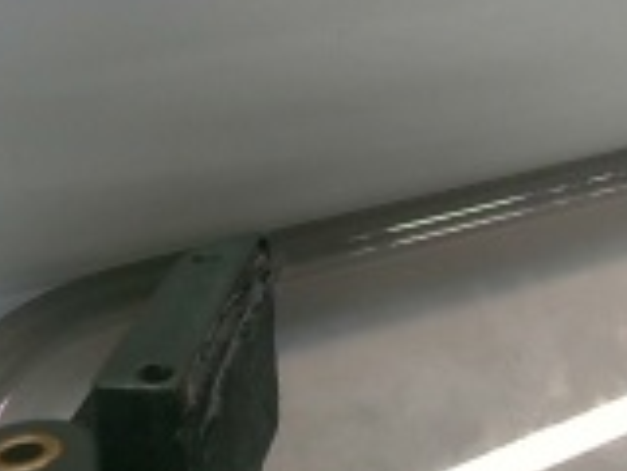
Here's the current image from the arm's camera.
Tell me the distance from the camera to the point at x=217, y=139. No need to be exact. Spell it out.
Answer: One hundred thirty-five millimetres.
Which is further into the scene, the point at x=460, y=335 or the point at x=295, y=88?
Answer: The point at x=460, y=335.
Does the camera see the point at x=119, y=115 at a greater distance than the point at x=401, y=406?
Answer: No.
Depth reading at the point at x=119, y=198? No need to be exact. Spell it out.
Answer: One hundred forty millimetres.
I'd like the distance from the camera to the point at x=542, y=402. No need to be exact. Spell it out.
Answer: One hundred fifty millimetres.
